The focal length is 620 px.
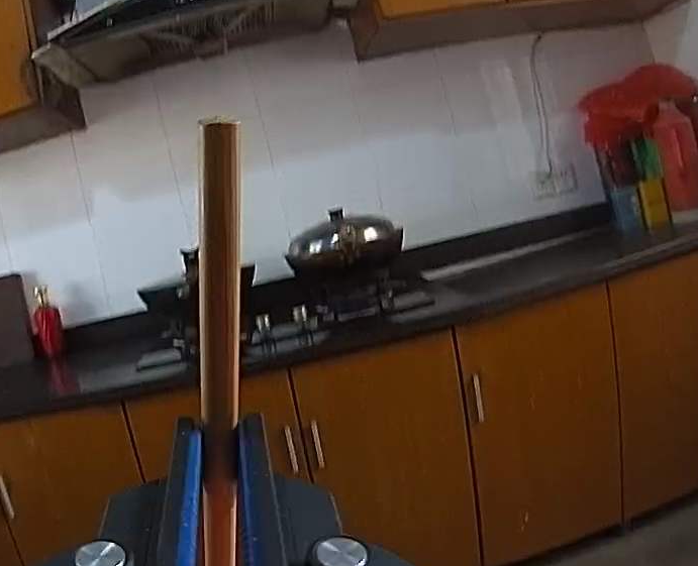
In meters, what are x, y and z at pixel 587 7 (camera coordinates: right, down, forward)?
(0.787, -0.843, 1.732)

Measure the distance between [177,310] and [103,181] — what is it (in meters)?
0.59

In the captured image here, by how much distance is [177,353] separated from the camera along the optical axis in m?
1.47

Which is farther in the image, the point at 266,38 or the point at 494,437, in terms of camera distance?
the point at 266,38

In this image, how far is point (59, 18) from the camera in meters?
1.66

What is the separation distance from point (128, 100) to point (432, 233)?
1.04 meters

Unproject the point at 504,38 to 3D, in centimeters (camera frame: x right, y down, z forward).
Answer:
(55.1, -80.6, 195.0)

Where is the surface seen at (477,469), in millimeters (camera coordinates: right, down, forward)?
(319, 440, 1433)

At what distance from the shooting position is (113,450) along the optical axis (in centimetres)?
131.0

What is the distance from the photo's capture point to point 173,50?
1.69 meters

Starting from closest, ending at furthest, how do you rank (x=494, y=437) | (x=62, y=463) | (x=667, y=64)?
(x=62, y=463), (x=494, y=437), (x=667, y=64)

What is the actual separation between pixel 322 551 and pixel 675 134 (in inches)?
75.10

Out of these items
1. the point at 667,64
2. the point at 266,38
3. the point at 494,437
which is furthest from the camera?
the point at 667,64

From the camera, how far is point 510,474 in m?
1.45

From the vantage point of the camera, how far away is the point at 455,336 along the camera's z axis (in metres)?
1.40

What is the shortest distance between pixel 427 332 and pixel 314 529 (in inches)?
51.73

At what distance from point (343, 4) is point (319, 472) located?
1.28 m

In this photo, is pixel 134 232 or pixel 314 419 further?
pixel 134 232

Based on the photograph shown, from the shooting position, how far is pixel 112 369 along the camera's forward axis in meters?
1.47

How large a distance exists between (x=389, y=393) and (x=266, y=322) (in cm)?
35.2

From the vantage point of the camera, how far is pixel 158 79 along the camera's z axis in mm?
1820

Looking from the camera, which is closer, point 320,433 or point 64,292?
point 320,433

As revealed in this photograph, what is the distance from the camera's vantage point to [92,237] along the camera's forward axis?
5.972 ft
